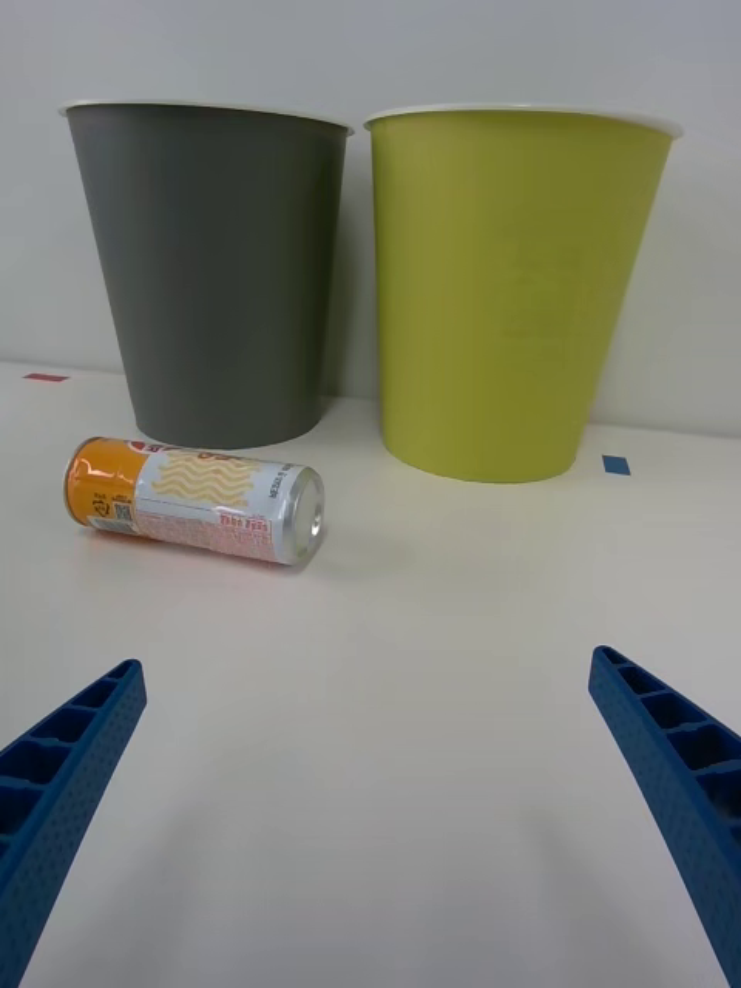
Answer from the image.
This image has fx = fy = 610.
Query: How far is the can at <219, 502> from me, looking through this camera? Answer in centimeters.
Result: 30.3 cm.
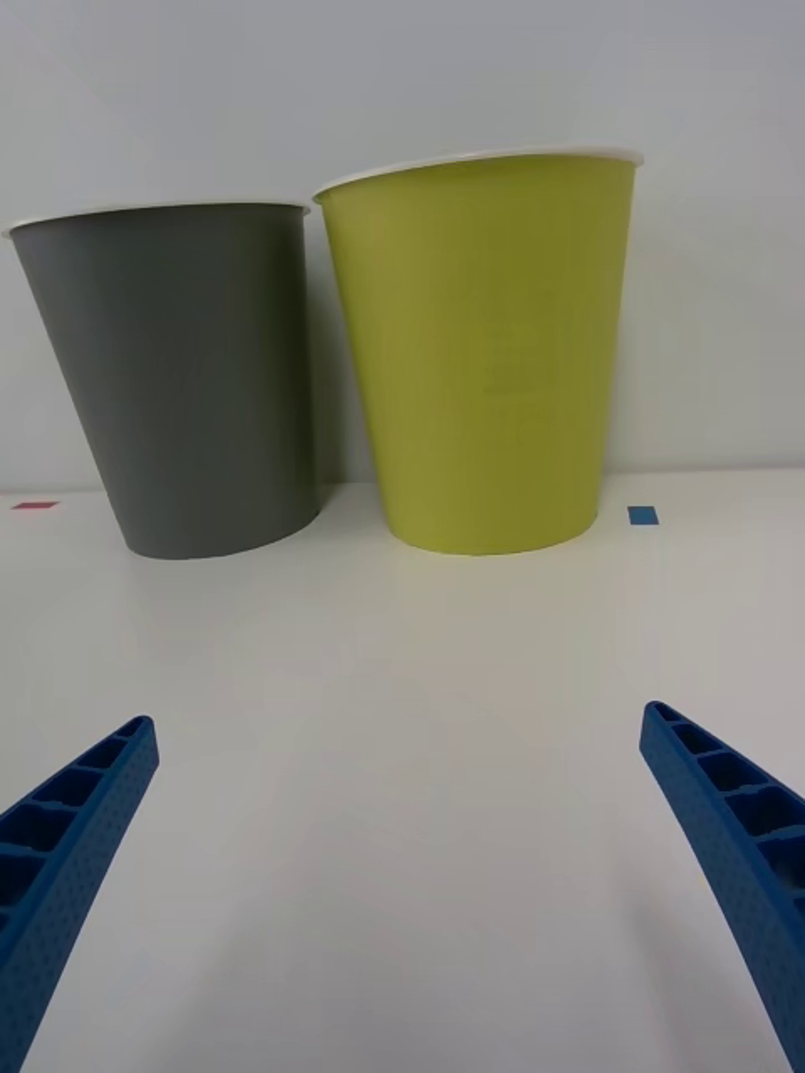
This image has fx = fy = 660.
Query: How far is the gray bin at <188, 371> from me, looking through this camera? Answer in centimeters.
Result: 42.1 cm.
